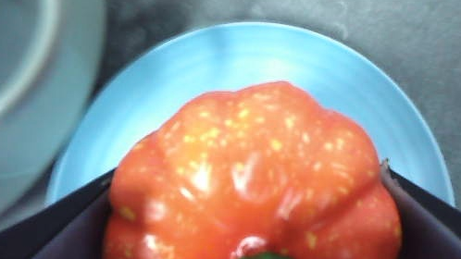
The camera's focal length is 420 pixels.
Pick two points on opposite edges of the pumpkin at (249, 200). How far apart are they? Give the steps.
Physical span: about 7.1 cm
Edge pixels: (110, 200), (392, 200)
Span in the image = 392 - 110 = 282 px
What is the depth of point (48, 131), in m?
0.20
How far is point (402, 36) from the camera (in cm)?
25.1
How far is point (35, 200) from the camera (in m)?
0.25
